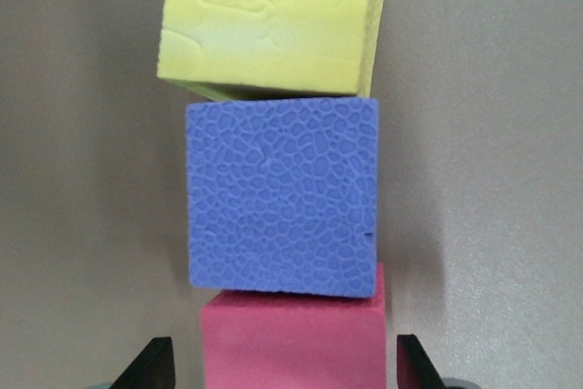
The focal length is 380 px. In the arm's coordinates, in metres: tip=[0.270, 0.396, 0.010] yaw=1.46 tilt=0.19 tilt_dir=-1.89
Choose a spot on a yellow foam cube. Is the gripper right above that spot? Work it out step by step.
Yellow foam cube: pixel (251, 31)
Spot straight below the gripper: (286, 340)
Offset right in the image ≈ 0.004 m
Offset up in the image ≈ 0.113 m
Image right, in the arm's axes = (cos(yaw), sin(yaw)) = (cos(1.46), sin(1.46)) = (0.111, 0.994)
Image up, in the arm's axes = (-sin(yaw), cos(yaw)) = (-0.994, 0.111)
Move = offset right × image right + offset up × image up = 0.004 × (0.111, 0.994) + 0.113 × (-0.994, 0.111) = (-0.112, 0.017) m
New position = tip + move = (0.270, 0.396) + (-0.112, 0.017) = (0.158, 0.413) m
Distance to move = √((-0.112)² + 0.017²) = 0.113 m
Lined up (within 0.02 m)? 0.113 ≥ 0.02, so no
